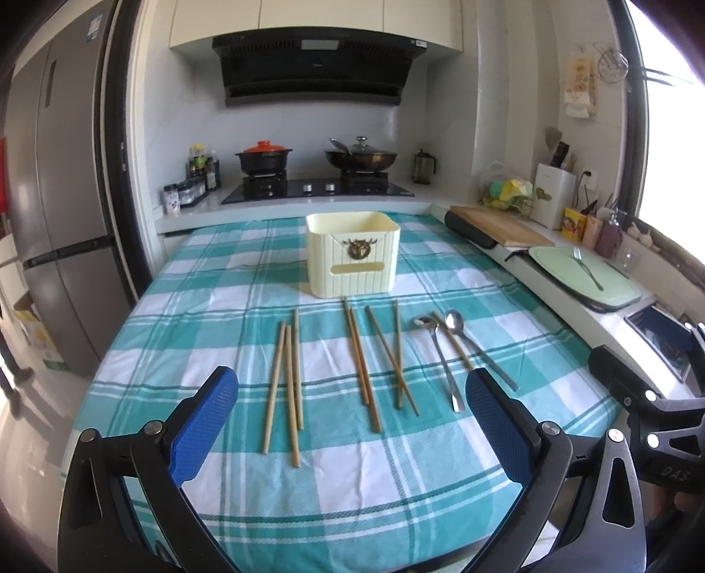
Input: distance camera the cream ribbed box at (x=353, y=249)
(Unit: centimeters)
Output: 45.4 cm
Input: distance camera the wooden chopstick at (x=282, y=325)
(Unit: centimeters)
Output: 42.2 cm
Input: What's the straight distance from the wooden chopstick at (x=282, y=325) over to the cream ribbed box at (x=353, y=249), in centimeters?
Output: 17.1 cm
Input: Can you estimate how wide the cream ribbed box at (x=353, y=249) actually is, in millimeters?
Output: 158 mm
